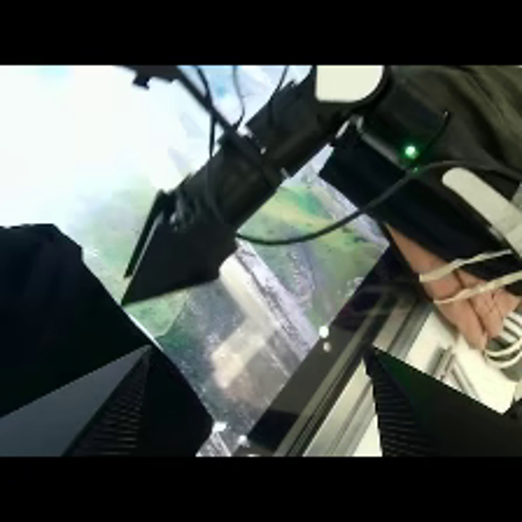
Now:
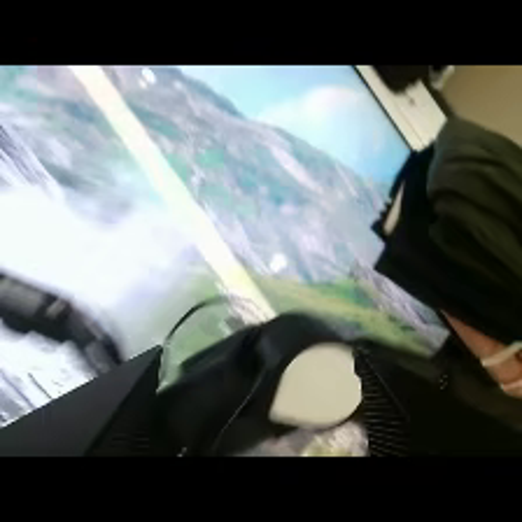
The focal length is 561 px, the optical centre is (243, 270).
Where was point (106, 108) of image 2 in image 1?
out of view
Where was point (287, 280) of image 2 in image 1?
hidden
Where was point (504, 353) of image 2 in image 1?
[453, 266]
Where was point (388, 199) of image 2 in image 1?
hidden
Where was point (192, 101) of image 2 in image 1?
out of view
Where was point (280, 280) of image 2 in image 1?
hidden
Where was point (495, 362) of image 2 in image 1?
[443, 275]
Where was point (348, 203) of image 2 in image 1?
hidden
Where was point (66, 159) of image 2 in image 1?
out of view
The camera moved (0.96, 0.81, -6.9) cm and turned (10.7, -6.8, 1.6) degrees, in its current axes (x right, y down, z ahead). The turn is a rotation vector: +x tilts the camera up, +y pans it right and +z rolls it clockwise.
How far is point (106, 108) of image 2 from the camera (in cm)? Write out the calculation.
Same point in image 1: out of view, so can't triangulate
Depth by eye ≈ 62.0 cm
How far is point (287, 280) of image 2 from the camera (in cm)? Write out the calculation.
Same point in image 1: hidden, so can't triangulate
Depth by eye ≈ 65.6 cm
